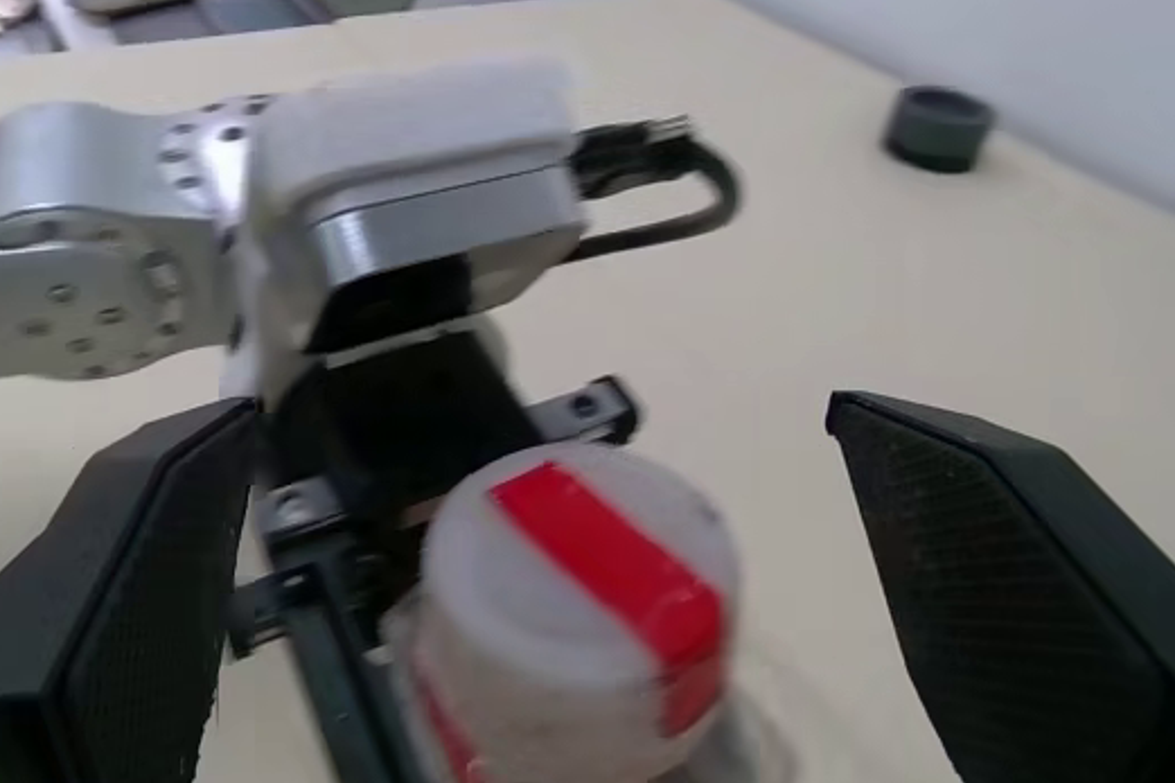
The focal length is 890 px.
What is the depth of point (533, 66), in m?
0.134
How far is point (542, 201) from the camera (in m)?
0.131
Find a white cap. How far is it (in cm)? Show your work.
Location: (578, 567)
Opposite edges: (422, 598), (729, 639)
Size in the image = √((729 - 422)² + (639 - 598)²) = 310 px
Actual size ≈ 3.7 cm
Depth = focal length · actual size / size in the image = 890 · 3.7 / 310 = 10.6 cm
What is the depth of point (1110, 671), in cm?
6.1
